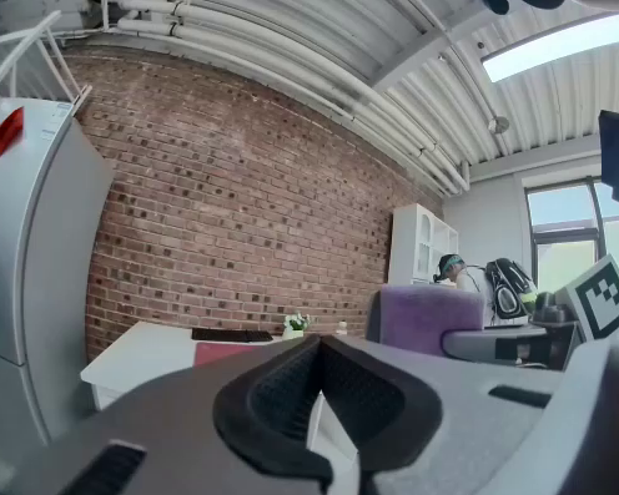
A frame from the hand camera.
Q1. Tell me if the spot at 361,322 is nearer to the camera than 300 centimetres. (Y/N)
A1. Y

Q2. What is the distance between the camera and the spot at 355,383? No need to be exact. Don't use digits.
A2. seven centimetres

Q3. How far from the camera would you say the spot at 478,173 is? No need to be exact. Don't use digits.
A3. two hundred one centimetres

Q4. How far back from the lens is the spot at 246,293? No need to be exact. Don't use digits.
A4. one hundred twelve centimetres

